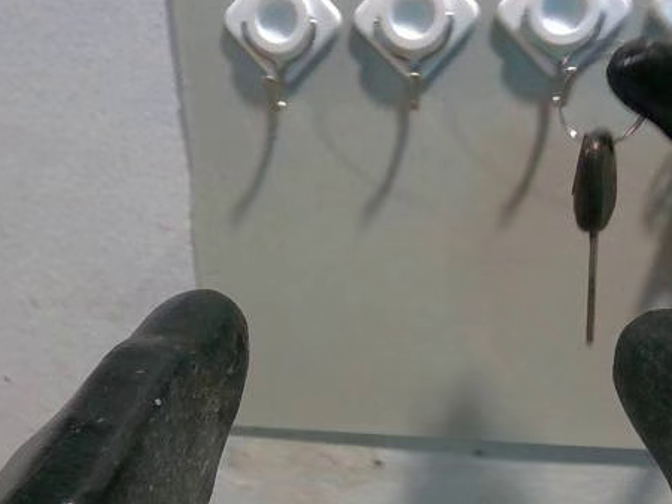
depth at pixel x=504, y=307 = 27.7 cm
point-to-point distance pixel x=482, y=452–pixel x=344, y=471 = 7.3 cm
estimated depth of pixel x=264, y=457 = 32.3 cm
